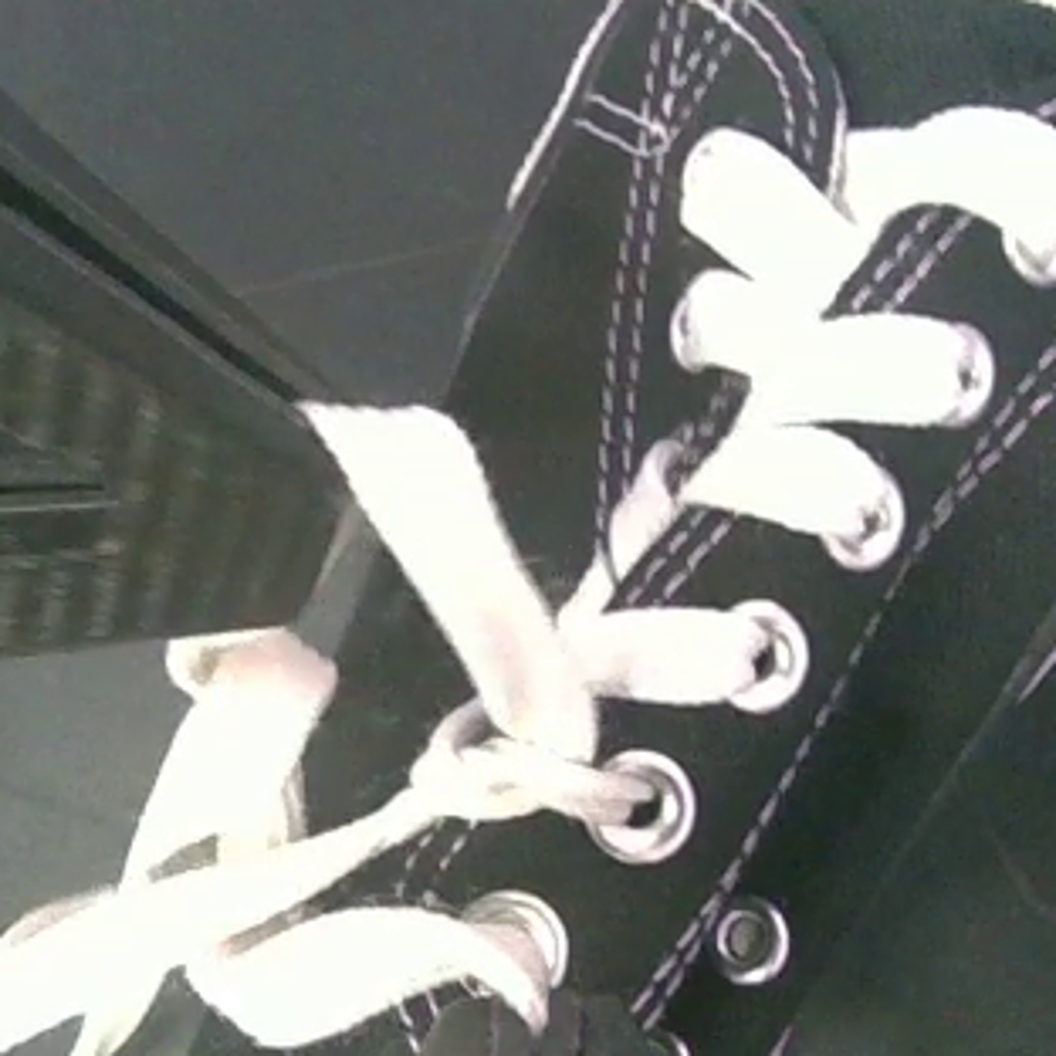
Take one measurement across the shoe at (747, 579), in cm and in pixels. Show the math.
Actual size ≈ 7.4 cm
Edges: (461, 374), (975, 743)
Size in pixels = √((975 - 461)² + (743 - 374)²) = 633 px
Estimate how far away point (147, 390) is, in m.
0.084
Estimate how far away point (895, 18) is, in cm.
13.4
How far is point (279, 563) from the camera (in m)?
0.096
